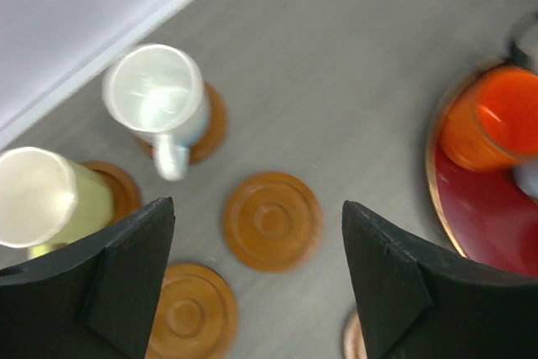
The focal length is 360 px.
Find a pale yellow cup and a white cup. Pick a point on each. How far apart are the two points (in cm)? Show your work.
Pale yellow cup: pixel (36, 197), depth: about 32.0 cm
White cup: pixel (156, 94), depth: about 38.5 cm
Difference in the image plane: about 13.8 cm
Depth difference = 38.5 - 32.0 = 6.5 cm
Distance = sqrt(difference in the image plane^2 + depth difference^2) = sqrt(13.8^2 + 6.5^2) = 15.3 cm
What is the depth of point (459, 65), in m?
0.44
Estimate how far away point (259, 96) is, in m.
0.43
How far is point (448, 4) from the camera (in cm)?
45.8
